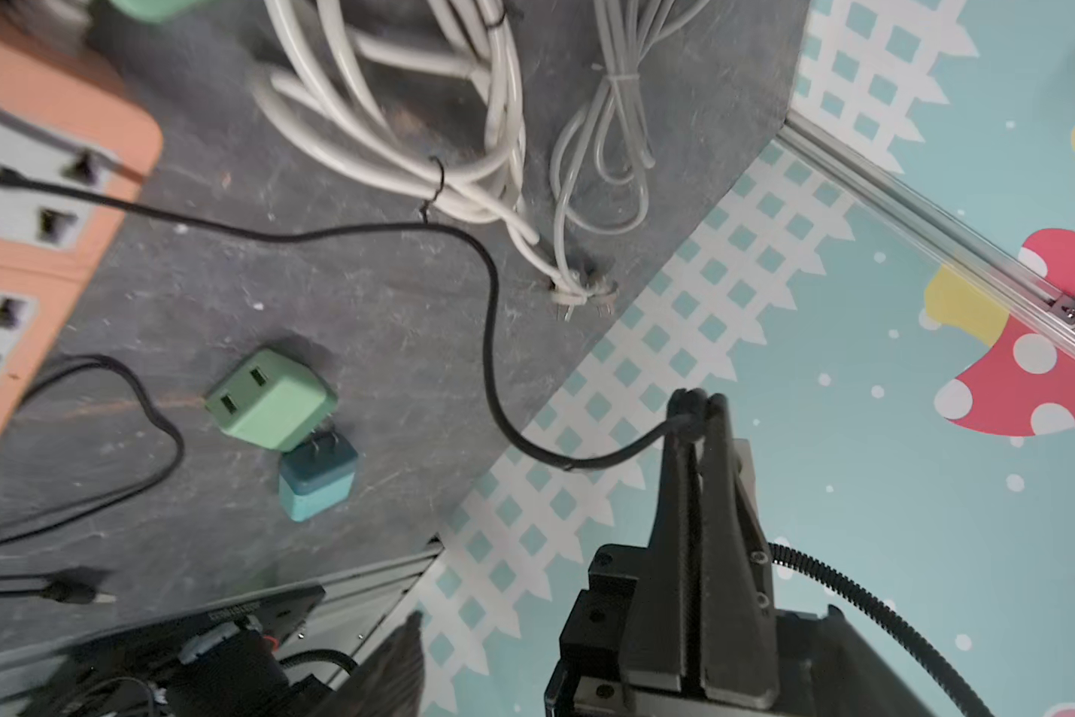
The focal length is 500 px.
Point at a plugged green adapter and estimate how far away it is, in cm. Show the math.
Position in the image: (271, 401)
Edges: (235, 370), (305, 438)
Span in pixels = √((305 - 235)² + (438 - 370)²) = 98 px
Real span ≈ 5.1 cm
Depth = focal length · real span / span in pixels = 500 · 5.1 / 98 = 26.0 cm
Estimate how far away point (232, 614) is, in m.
0.390
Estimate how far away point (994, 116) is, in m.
0.509
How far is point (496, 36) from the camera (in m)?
0.223
